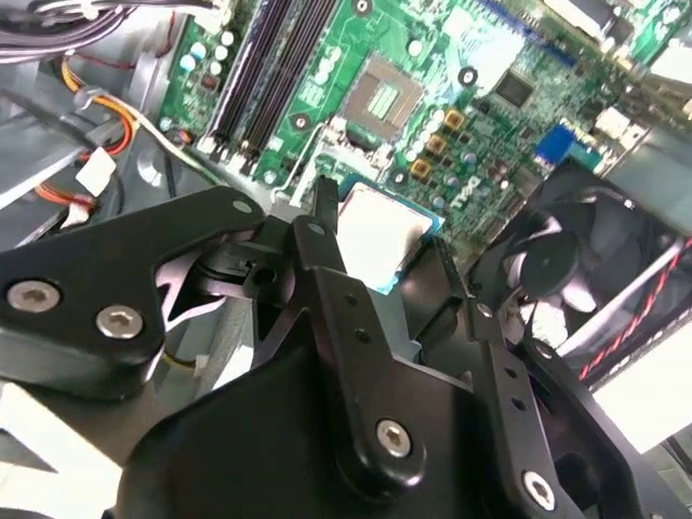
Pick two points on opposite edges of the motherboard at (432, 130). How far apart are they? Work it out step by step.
True size ≈ 28.7 cm
Edge pixels: (163, 130), (647, 130)
Size in the image = 647 - 163 = 484 px
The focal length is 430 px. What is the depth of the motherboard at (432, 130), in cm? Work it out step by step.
Depth = focal length · true size / size in the image = 430 · 28.7 / 484 = 25.5 cm
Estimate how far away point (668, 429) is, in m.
0.47
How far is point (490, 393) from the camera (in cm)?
8.5
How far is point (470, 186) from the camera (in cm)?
29.6
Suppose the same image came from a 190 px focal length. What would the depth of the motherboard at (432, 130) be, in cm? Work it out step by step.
Depth = focal length · true size / size in the image = 190 · 28.7 / 484 = 11.3 cm
